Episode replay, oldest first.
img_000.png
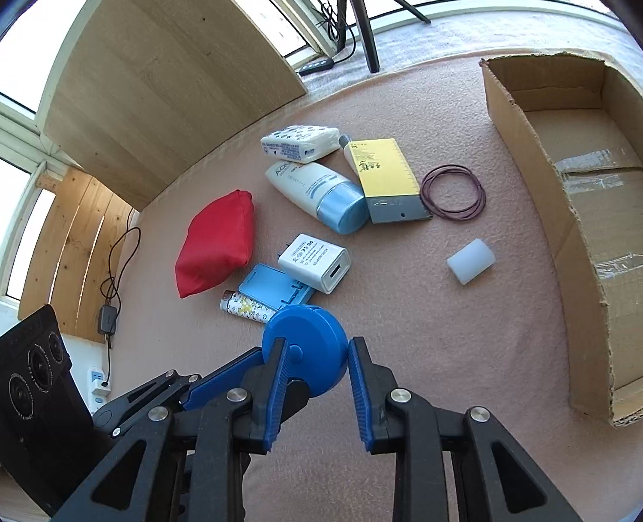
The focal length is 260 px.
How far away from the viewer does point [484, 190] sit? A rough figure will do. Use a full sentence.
The depth of point [484, 190] is 167 millimetres.

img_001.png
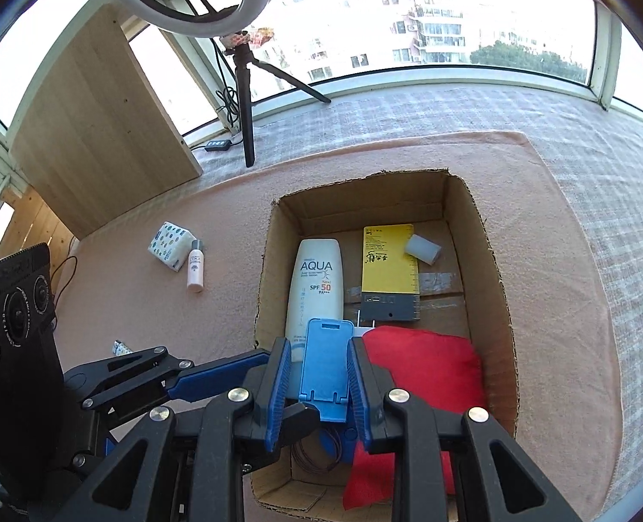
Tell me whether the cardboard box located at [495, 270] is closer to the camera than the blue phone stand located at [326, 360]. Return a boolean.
True

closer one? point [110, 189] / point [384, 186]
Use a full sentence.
When point [110, 189] and point [384, 186] are compared by distance to the camera, the closer is point [384, 186].

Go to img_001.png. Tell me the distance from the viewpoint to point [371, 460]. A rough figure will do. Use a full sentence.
From where the picture was taken, point [371, 460] is about 107 millimetres away.

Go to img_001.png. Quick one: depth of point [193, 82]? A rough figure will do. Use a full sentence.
The estimated depth of point [193, 82] from the camera is 375 millimetres.

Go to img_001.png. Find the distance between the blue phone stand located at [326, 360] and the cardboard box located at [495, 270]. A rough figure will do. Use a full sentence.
Between the blue phone stand located at [326, 360] and the cardboard box located at [495, 270], the distance is 130 millimetres.

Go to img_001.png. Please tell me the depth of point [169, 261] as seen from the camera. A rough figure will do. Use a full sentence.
The range from the camera to point [169, 261] is 298 millimetres.

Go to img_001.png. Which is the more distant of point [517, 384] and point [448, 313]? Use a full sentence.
Seen from the camera, of point [517, 384] and point [448, 313] the further one is point [448, 313].

